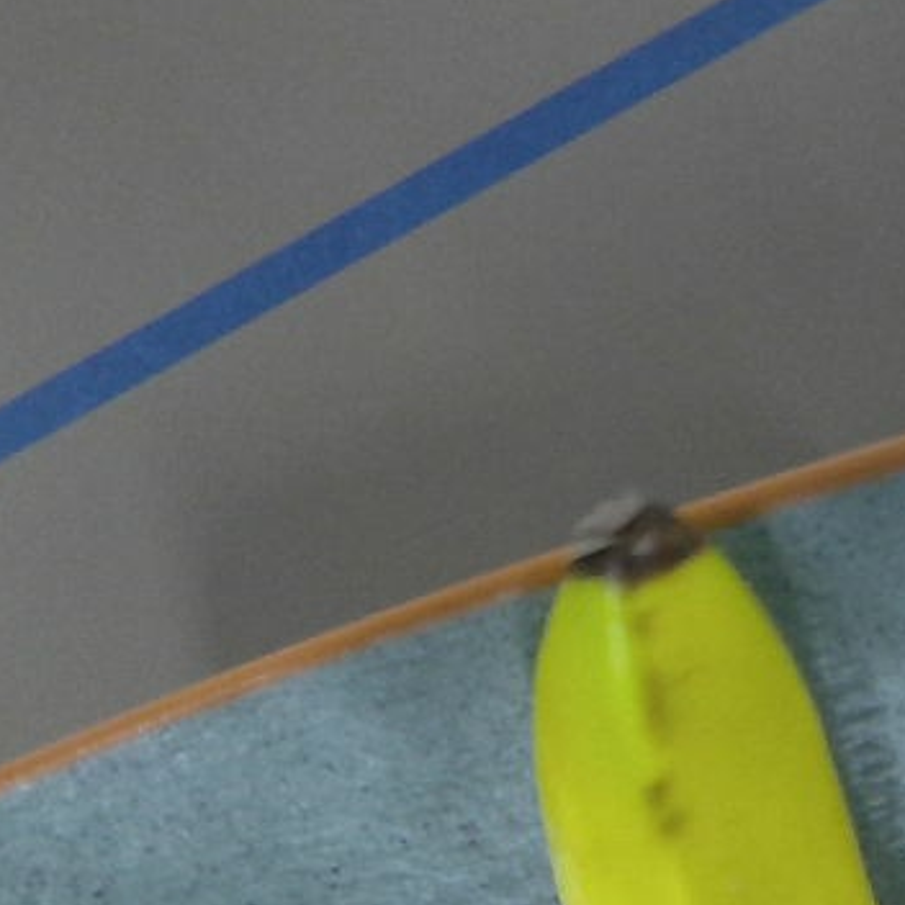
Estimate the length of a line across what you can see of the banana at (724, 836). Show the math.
Real span ≈ 3.9 cm
Edge pixels: (559, 890), (841, 799)
Span in pixels = √((841 − 559)² + (890 − 799)²) = 296 px
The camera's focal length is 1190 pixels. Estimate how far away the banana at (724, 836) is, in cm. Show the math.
Distance from the camera = focal length × real span / span in pixels = 1190 × 3.9 / 296 = 15.7 cm
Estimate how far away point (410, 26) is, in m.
0.245
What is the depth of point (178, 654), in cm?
24.0
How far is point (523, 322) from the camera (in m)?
0.240
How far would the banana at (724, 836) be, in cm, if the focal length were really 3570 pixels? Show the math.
Distance from the camera = focal length × real span / span in pixels = 3570 × 3.9 / 296 = 47.0 cm
